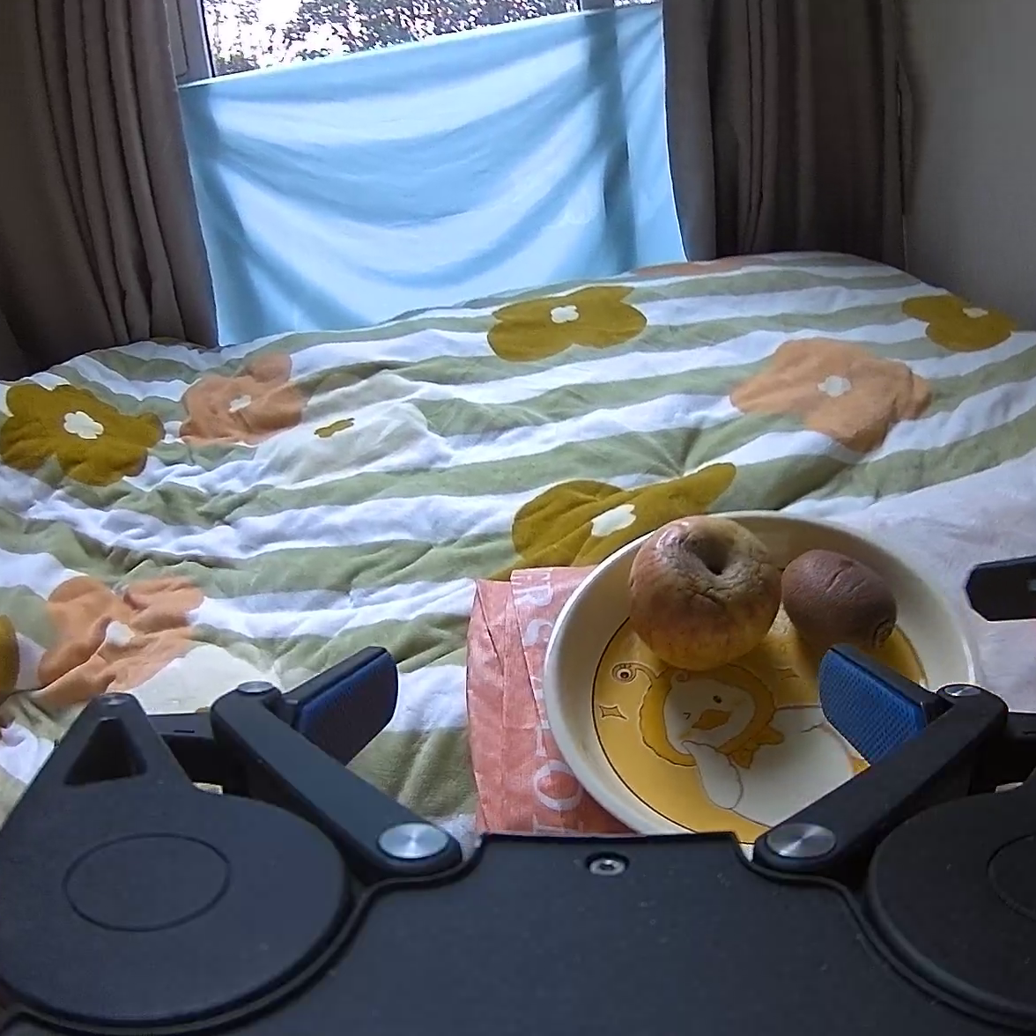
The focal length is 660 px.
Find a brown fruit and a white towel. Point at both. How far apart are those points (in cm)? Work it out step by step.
Brown fruit: pixel (706, 588), depth ≈ 27.6 cm
White towel: pixel (1029, 505), depth ≈ 38.3 cm
Difference across the image ≈ 24.8 cm
Depth difference = 38.3 − 27.6 = 10.7 cm
Straight-line distance = √(difference across the image² + depth difference²) = √(24.8² + 10.7²) = 27.0 cm
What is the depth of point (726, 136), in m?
1.310
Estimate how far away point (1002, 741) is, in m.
0.085
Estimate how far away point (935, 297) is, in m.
1.107
